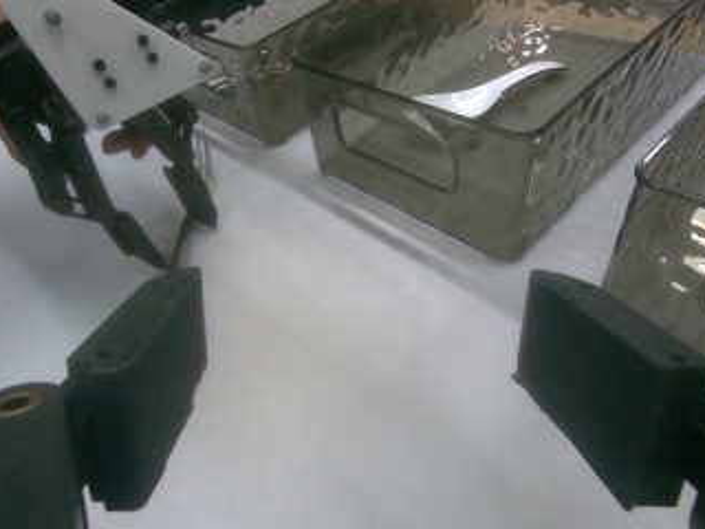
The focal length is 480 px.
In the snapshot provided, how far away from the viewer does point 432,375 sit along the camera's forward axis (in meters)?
0.212

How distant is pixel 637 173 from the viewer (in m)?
0.170

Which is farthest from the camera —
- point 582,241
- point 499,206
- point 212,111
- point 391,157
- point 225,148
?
point 212,111

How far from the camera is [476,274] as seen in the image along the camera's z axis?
24.8cm

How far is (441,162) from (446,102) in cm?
4.8

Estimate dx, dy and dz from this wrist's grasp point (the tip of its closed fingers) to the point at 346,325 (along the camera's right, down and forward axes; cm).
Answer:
(-0.4, 2.3, 12.3)

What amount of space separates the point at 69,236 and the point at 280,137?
0.164 m

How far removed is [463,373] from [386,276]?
0.219 ft

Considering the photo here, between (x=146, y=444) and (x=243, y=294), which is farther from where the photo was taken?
(x=243, y=294)

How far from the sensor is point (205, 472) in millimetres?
193

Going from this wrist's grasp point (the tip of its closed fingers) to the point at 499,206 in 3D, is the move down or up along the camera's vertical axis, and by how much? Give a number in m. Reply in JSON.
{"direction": "up", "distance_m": 0.033}

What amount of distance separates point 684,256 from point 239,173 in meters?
0.264

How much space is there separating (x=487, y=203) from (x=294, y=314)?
109mm

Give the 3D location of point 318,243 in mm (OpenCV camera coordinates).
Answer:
(-20, -12, 278)

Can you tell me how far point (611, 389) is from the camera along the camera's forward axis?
0.079m

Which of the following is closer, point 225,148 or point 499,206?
point 499,206

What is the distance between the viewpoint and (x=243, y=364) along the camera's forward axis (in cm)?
22.7

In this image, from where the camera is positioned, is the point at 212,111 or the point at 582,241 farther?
the point at 212,111

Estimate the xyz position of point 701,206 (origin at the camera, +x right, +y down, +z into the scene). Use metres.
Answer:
(0.109, -0.018, 0.157)

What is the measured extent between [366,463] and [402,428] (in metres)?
0.020

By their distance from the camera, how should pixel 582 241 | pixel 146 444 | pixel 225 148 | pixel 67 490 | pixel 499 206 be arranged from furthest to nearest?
1. pixel 225 148
2. pixel 582 241
3. pixel 499 206
4. pixel 146 444
5. pixel 67 490

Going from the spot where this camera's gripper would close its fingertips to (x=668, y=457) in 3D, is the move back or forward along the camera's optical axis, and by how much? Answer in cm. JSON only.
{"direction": "back", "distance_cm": 3.9}

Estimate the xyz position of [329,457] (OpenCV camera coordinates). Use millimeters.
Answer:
(-9, 77, 192)

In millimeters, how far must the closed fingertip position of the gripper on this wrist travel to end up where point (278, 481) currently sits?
113

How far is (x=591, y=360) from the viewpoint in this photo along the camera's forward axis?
0.083 meters

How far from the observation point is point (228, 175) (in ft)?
1.112

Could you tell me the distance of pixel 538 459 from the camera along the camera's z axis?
0.183m
